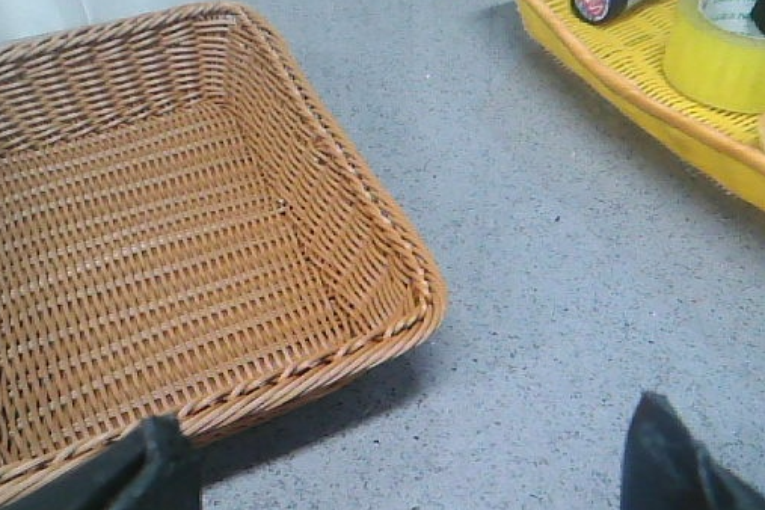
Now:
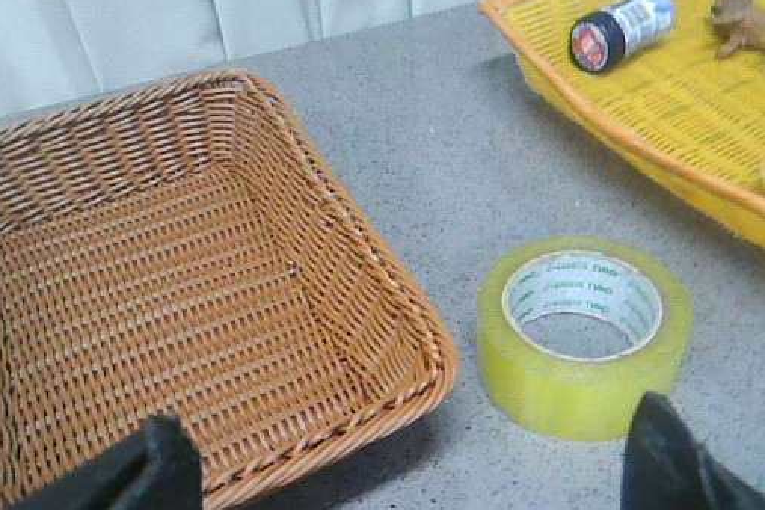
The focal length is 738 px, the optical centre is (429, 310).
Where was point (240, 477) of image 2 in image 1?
[225, 400]
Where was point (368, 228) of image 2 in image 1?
[362, 165]
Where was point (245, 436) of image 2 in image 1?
[230, 368]
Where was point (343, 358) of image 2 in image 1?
[331, 296]
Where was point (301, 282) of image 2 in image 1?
[291, 220]
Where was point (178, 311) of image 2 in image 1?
[166, 244]
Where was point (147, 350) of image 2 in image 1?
[133, 281]
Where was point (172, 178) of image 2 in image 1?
[162, 112]
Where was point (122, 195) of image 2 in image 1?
[110, 127]
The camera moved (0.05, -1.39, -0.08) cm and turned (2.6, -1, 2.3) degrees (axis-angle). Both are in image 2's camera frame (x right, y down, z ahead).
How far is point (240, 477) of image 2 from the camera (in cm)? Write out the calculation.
Match in image 1: (225, 400)
Lens distortion: small
Without the rotation = (225, 400) rotated by (-2.6, 1, -2.3) degrees = (242, 442)
Parallax in y = 442 - 477 = -35 px
Pixels from centre = 442 - 310 = 132 px
Depth = (focal length * move down - pixels from centre * move ahead) / parallax = (738 * (-1.39) - 132 * (-0.08)) / (-35) = (-1025.82 - (-10.56)) / (-35) = -1015.26 / (-35) = 29.0 cm
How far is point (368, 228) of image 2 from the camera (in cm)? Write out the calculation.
Match in image 1: (362, 165)
Lens distortion: small
Without the rotation = (362, 165) rotated by (-2.6, 1, -2.3) degrees = (370, 202)
Parallax in y = 202 - 228 = -26 px
Pixels from centre = 202 - 310 = -108 px
Depth = (focal length * move down - pixels from centre * move ahead) / parallax = (738 * (-1.39) - (-108) * (-0.08)) / (-26) = (-1025.82 - 8.64) / (-26) = -1034.46 / (-26) = 39.8 cm
